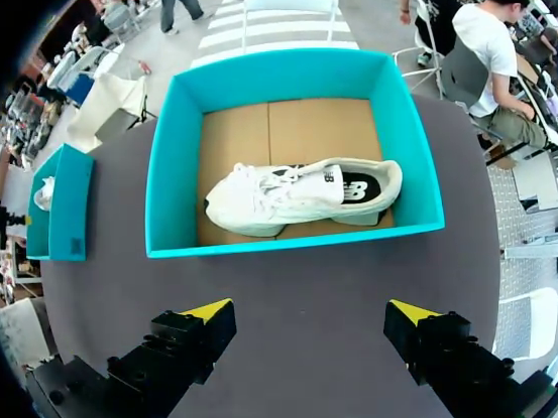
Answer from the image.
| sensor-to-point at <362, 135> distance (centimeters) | 36.8 |
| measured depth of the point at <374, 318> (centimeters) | 30.9 |
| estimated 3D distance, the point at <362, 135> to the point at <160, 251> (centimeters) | 38.4 |
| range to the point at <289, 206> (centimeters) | 26.0 |
